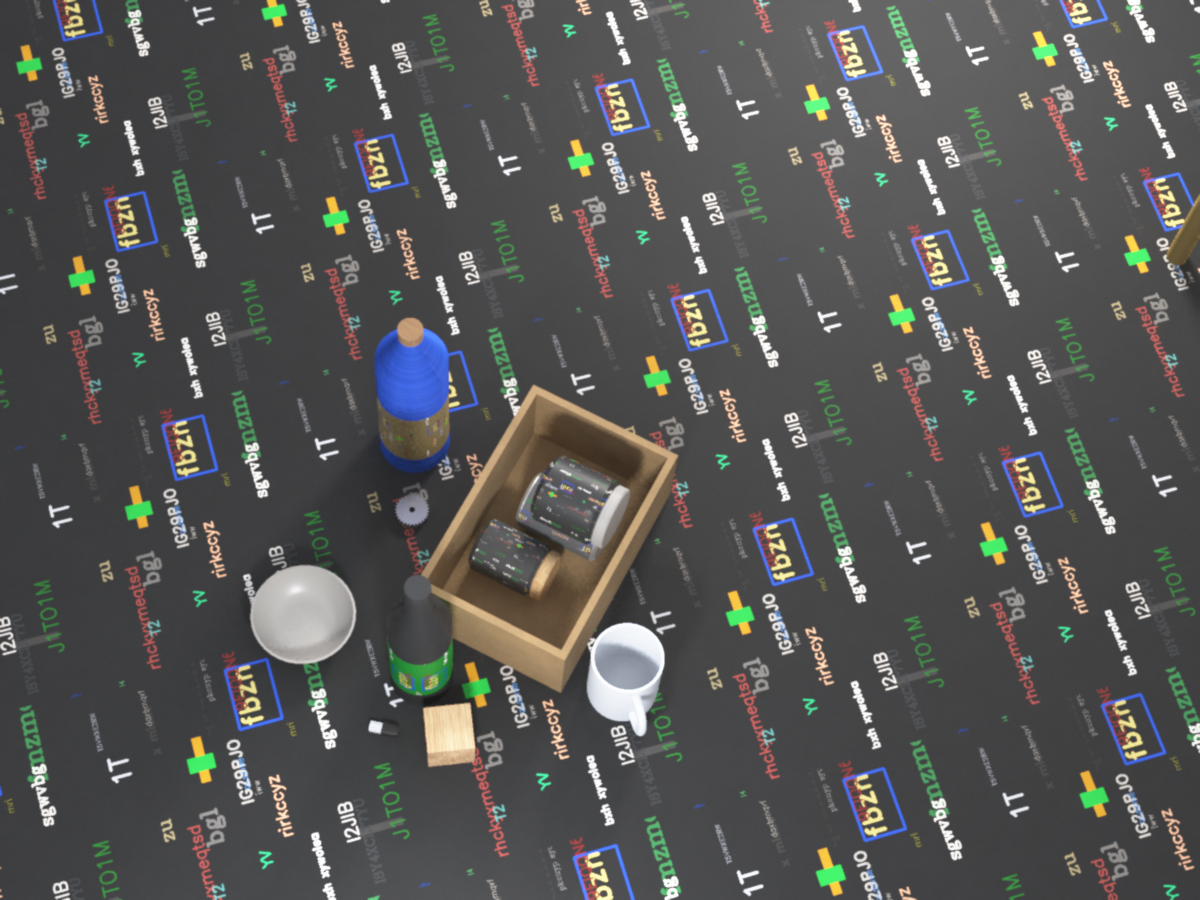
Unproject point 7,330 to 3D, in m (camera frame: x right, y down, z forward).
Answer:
(-0.763, -0.154, 3.016)

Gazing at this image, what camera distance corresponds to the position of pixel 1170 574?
296.5 cm

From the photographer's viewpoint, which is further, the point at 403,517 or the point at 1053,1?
the point at 1053,1

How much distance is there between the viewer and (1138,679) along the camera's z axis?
2.904 m

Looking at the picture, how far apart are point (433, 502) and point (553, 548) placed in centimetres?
16.3

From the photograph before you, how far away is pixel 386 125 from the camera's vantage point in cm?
317.4

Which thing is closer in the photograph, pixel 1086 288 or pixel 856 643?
pixel 856 643

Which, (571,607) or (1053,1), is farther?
(1053,1)

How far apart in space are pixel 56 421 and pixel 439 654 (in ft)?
2.080

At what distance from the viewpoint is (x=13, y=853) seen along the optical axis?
2.738m

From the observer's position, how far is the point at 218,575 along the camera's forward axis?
9.494 ft

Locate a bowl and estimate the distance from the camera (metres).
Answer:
(303,614), 2.875 metres

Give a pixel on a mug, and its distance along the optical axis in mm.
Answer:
[625,674], 2866 mm

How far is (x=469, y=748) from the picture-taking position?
276.3cm

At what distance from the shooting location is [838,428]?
9.921 feet

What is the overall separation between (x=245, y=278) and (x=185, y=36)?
0.388 metres

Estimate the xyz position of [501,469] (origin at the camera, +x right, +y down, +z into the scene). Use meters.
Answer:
(-0.122, 0.024, 2.899)

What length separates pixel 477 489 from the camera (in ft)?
9.285

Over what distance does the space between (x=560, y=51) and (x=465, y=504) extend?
29.62 inches
